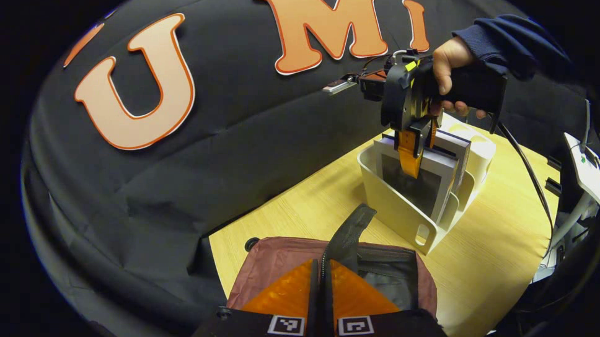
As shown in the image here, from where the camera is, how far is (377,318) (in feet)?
0.176

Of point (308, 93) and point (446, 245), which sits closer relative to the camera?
point (446, 245)

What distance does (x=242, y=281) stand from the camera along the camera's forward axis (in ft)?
1.001

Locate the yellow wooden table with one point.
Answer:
(497, 253)

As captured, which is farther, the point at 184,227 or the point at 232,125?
the point at 184,227

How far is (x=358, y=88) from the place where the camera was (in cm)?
52.0

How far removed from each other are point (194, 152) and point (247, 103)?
17.0 cm

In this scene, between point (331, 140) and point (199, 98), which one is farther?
point (331, 140)

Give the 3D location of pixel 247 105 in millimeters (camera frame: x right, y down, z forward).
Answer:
(-116, -157, 396)

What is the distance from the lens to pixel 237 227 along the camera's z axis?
0.583 meters

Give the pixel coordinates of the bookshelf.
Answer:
(404, 219)

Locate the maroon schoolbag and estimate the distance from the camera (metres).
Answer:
(268, 256), 0.345 metres

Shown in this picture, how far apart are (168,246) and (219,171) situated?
312 millimetres

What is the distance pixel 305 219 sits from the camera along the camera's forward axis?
0.532m

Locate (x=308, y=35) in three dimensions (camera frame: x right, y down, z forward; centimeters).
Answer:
(0.9, -33.9, 34.1)

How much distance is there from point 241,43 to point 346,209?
522mm

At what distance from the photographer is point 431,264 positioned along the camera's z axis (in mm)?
294

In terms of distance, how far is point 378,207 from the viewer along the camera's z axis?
42.0cm

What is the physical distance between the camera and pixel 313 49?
0.374m

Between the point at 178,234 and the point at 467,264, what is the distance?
30.27 inches
